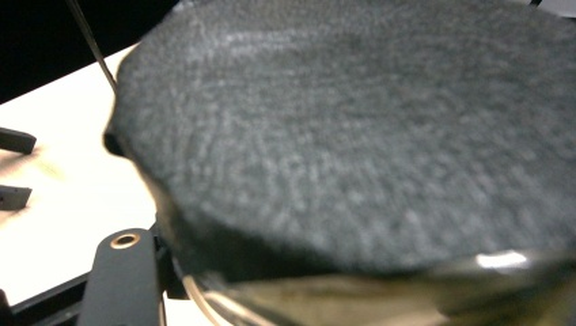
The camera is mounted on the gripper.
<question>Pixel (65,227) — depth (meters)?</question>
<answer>0.260</answer>
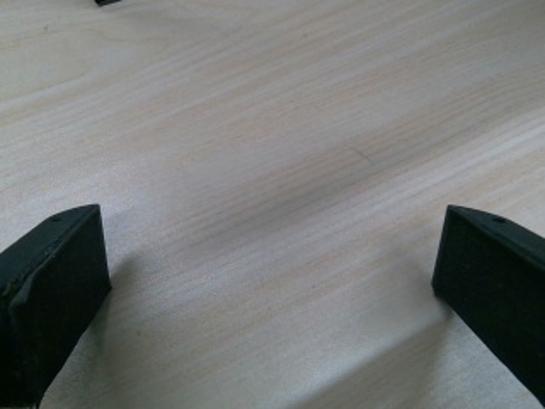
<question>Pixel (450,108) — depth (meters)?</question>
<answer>0.134</answer>
